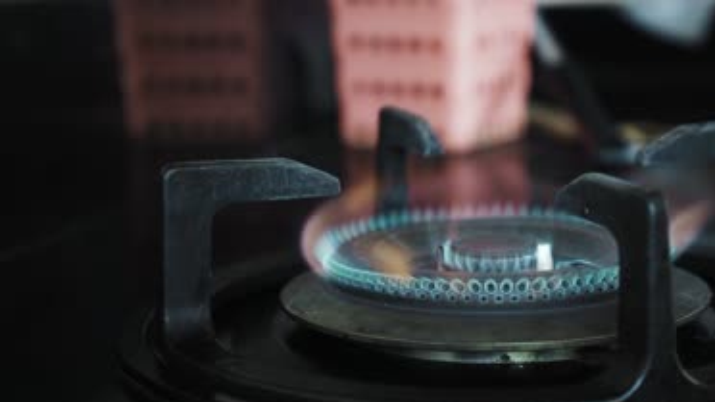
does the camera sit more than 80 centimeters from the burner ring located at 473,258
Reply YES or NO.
NO.
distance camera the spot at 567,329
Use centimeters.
46.7 centimeters.
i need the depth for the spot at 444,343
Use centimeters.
46.0 centimeters.
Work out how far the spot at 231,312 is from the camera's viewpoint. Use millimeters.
537 millimeters.
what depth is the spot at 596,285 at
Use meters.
0.487 meters.
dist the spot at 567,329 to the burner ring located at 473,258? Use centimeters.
6.0 centimeters.
